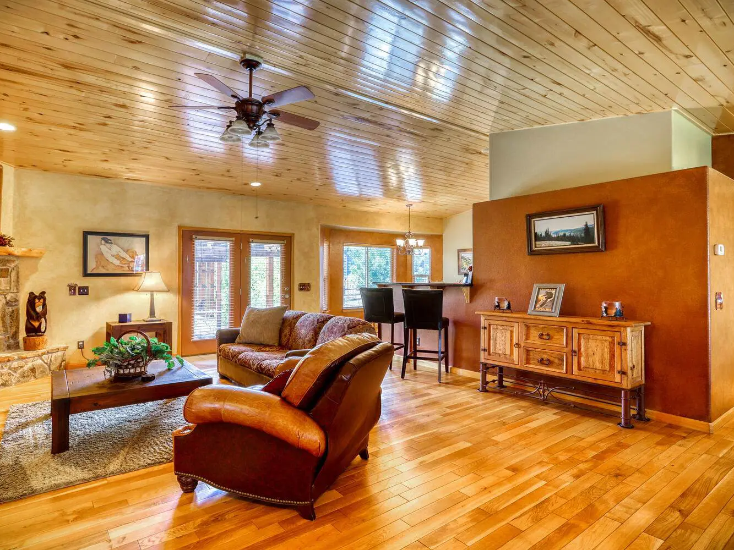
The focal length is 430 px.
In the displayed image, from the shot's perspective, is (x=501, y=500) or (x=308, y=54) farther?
(x=308, y=54)

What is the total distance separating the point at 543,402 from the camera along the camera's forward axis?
4151 mm

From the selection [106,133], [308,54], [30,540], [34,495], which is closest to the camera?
[30,540]

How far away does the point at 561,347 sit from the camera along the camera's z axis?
387 centimetres

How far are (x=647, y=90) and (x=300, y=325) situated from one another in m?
3.77

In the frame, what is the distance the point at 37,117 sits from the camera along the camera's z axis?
3.73 metres

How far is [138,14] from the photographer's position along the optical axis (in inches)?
95.3

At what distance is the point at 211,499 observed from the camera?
7.61 feet

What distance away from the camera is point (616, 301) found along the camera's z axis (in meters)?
3.83

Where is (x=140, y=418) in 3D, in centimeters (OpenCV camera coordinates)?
(-192, 122, 360)

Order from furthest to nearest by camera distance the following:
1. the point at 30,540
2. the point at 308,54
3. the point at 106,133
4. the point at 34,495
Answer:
the point at 106,133
the point at 308,54
the point at 34,495
the point at 30,540

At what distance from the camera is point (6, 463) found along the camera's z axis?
271cm

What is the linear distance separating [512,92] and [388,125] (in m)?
1.18

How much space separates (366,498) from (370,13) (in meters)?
2.71

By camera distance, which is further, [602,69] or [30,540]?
[602,69]

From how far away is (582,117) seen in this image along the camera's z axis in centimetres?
418

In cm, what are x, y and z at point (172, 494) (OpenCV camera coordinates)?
(-108, 123, 238)

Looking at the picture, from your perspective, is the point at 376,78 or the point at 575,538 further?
the point at 376,78

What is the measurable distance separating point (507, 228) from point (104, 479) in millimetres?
4177

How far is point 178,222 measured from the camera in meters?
6.30

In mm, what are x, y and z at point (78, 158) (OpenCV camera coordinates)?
(-3287, -1332, 4851)

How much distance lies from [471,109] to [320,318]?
2489mm

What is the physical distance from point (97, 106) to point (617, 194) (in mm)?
4586
